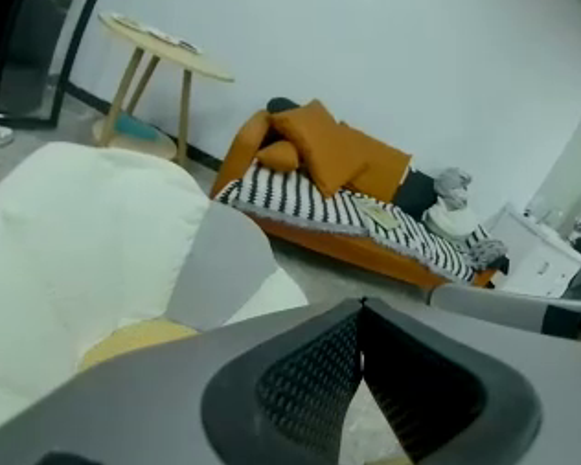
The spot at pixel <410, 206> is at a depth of 1.83 m.
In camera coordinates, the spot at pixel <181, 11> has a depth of 1.35 m.
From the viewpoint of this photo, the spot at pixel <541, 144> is 1.65 m away.
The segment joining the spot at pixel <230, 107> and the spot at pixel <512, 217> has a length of 2.39 m.
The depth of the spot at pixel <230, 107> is 1.66 m.
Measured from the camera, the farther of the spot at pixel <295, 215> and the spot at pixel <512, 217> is the spot at pixel <512, 217>.
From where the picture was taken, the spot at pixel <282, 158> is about 1.26 m away.
